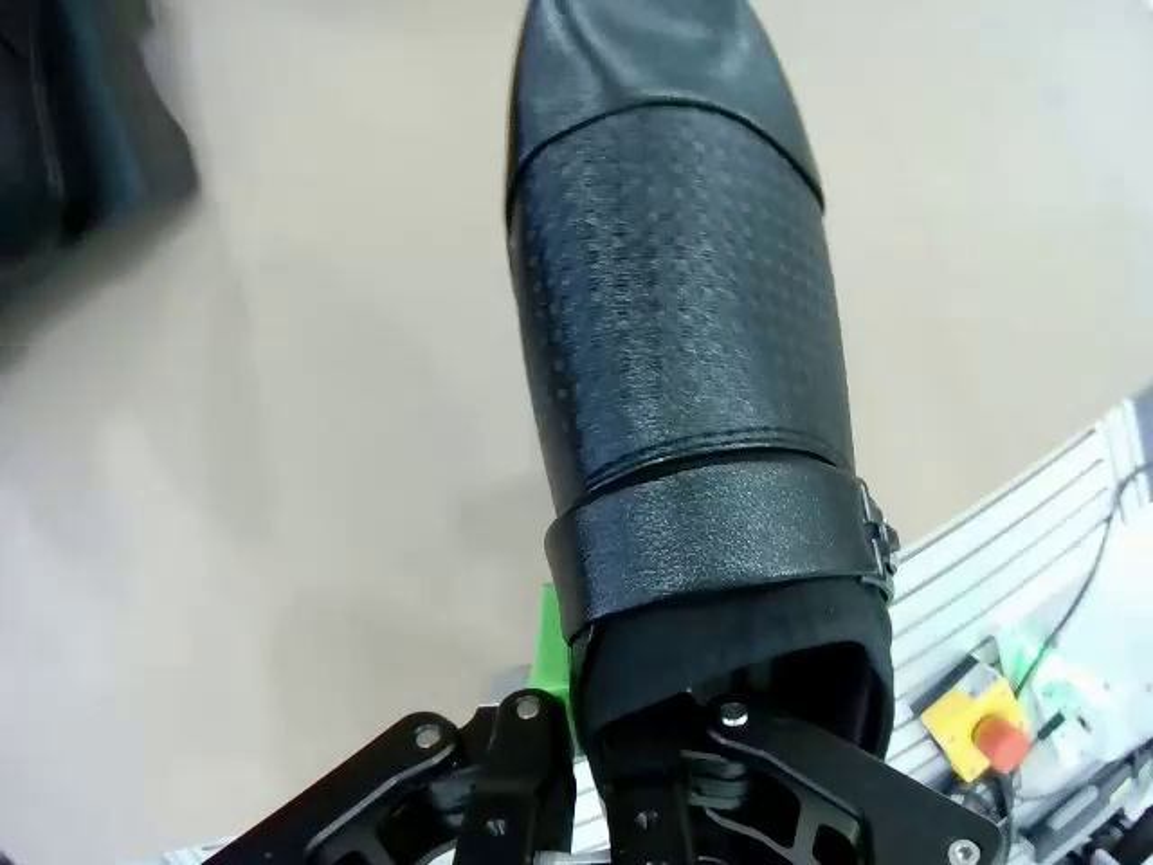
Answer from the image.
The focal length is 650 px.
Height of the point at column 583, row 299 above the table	175 mm
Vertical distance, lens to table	298 mm
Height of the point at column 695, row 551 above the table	201 mm
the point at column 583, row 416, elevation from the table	182 mm
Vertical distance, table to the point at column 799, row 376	185 mm
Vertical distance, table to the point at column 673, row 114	171 mm
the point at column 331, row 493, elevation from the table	0 mm
